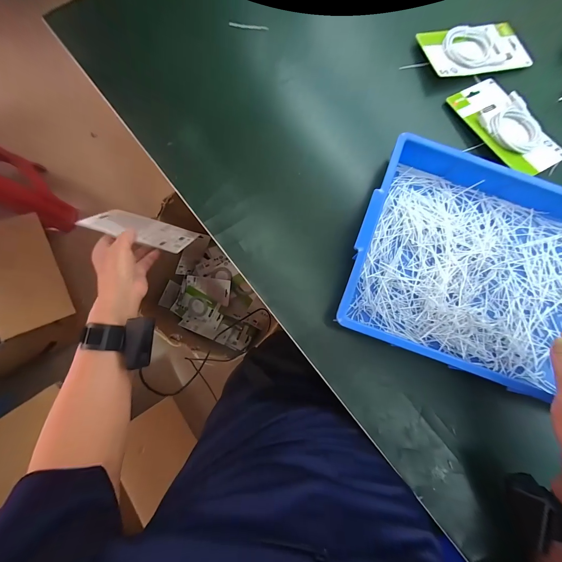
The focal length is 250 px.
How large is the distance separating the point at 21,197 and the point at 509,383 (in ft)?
4.899

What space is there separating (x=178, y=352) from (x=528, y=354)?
1.128 metres

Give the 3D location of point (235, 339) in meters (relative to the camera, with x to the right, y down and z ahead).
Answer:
(-0.182, 0.236, 1.008)

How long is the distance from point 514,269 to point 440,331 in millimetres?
148

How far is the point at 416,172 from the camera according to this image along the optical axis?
14.92 inches

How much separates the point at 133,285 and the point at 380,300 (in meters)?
0.368

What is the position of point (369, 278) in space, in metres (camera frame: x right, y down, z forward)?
(0.125, -0.004, 0.354)

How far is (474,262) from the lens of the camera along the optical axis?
0.356 metres

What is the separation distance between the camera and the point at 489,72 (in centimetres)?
40.1

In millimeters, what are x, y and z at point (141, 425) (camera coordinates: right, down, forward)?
(-428, 442, 769)

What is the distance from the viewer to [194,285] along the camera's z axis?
0.983 meters

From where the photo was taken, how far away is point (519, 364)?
0.335 m

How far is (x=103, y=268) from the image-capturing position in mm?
362

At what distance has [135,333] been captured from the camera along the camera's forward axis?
1.141 feet

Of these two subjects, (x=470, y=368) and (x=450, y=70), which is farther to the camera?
(x=450, y=70)

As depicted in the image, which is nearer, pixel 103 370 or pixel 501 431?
pixel 103 370

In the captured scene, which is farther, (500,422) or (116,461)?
(500,422)

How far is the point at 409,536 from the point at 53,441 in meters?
0.392

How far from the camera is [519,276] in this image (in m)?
0.357

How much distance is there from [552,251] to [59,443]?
700 mm

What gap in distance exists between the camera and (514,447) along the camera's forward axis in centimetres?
36.1
